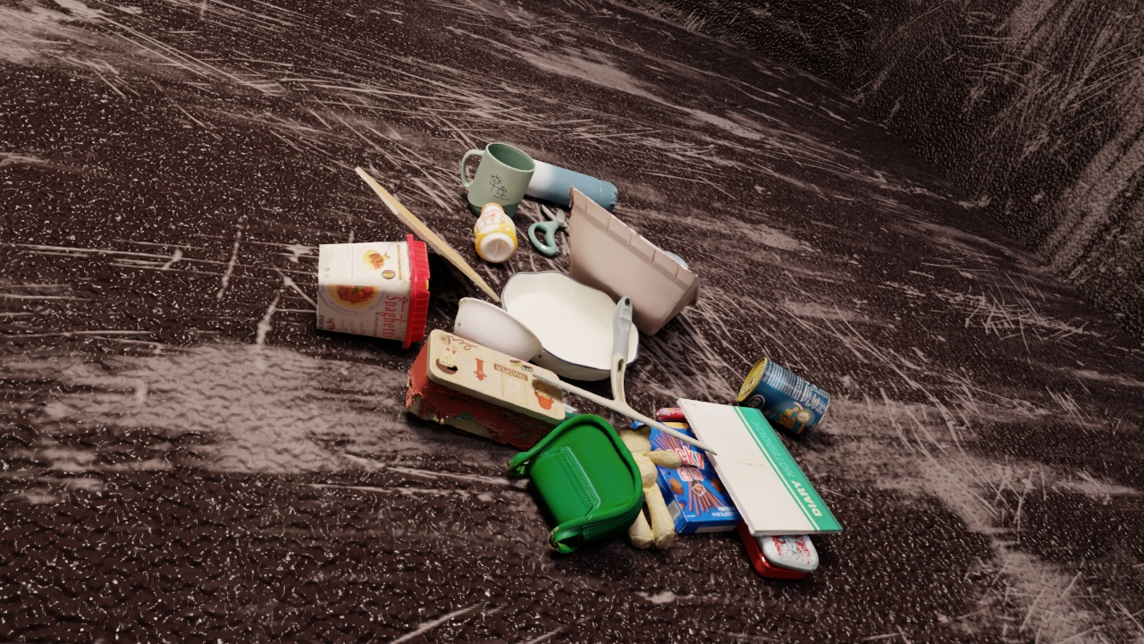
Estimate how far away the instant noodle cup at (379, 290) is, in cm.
97.3
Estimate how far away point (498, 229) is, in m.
1.210
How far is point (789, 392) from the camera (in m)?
1.164
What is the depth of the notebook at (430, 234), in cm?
107.7
